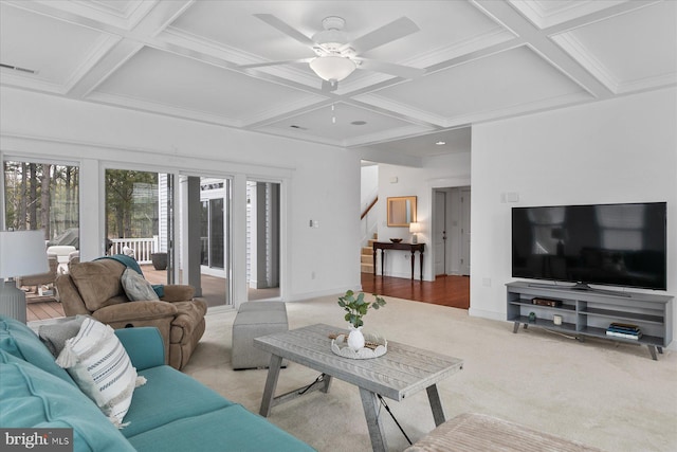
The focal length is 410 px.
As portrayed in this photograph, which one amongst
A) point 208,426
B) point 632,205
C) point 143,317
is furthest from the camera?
point 632,205

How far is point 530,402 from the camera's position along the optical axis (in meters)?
2.85

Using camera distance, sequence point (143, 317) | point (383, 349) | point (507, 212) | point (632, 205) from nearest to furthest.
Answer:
point (383, 349), point (143, 317), point (632, 205), point (507, 212)

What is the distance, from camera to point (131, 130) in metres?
4.84

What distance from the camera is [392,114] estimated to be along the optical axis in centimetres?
502

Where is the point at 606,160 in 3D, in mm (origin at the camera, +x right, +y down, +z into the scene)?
(2892, -707, 4406)

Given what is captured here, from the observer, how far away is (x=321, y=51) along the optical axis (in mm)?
3068

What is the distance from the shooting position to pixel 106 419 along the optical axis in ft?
3.01

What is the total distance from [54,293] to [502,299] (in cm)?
529

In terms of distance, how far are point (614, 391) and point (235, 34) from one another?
3912 millimetres

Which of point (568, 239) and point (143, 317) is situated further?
point (568, 239)

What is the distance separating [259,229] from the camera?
21.7 ft

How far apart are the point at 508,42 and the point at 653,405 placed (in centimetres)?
277

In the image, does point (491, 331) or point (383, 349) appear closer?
point (383, 349)

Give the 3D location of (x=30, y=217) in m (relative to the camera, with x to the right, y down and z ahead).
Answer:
(-3.28, -0.09, 4.34)

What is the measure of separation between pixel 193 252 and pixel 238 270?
68cm

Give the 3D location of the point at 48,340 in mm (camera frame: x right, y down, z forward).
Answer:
(-1272, 500, 1789)

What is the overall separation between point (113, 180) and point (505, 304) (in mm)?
5032

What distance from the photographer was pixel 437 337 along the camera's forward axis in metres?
4.48

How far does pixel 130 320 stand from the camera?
3219 mm

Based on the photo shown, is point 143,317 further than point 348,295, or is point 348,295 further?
point 143,317

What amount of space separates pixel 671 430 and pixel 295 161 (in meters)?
5.34

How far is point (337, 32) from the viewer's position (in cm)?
288
